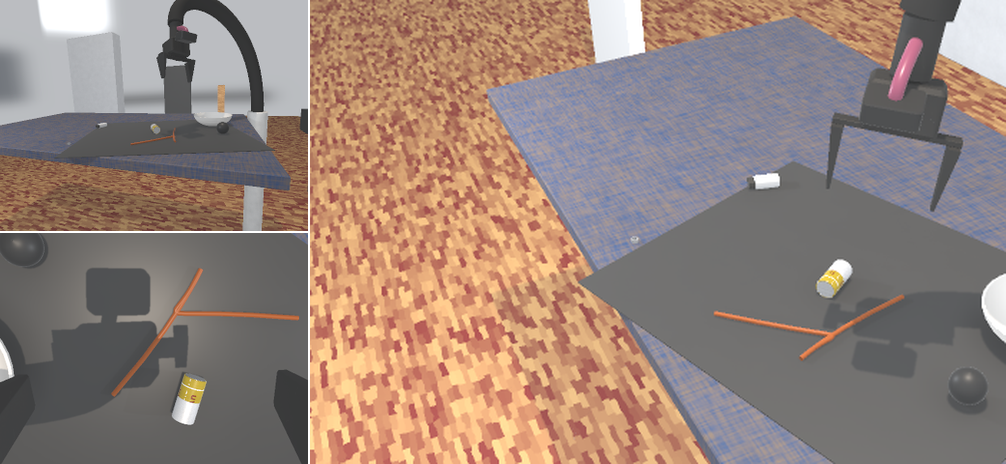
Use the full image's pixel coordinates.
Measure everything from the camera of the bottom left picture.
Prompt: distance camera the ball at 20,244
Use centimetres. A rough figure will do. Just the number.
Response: 23

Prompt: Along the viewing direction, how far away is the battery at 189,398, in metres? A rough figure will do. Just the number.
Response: 0.28

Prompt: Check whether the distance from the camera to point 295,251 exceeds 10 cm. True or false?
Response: True

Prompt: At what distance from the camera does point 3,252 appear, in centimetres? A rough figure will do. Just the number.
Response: 24

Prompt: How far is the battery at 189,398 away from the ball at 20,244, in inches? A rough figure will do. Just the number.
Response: 9

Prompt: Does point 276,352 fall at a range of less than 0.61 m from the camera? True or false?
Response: True

